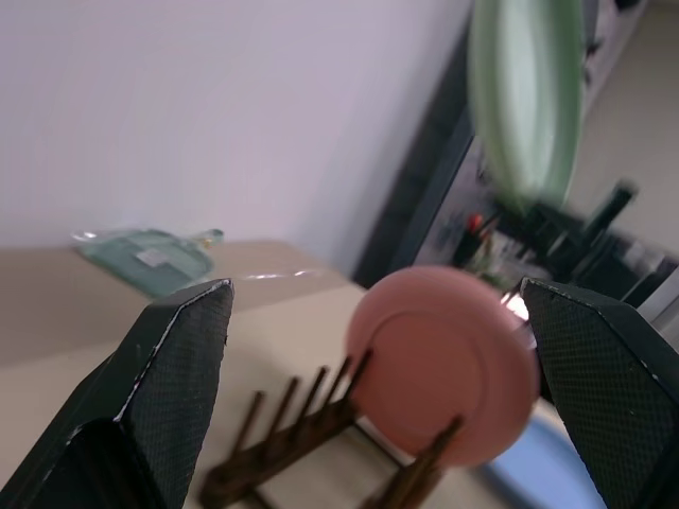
far object the spot at pixel 214,341 vs the spot at pixel 402,466 = spot at pixel 402,466
depth at the spot at pixel 588,355 (mm) = 76
which farther the spot at pixel 387,350 vs the spot at pixel 582,306 = spot at pixel 387,350
the spot at pixel 542,350 distance to camera (mm) = 92
the spot at pixel 472,325 distance from lens (mm) = 347
